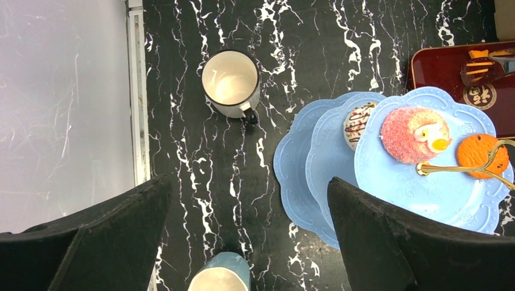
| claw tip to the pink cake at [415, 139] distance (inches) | 6.6 |
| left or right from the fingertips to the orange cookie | right |
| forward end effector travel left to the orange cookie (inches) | 3.2 |
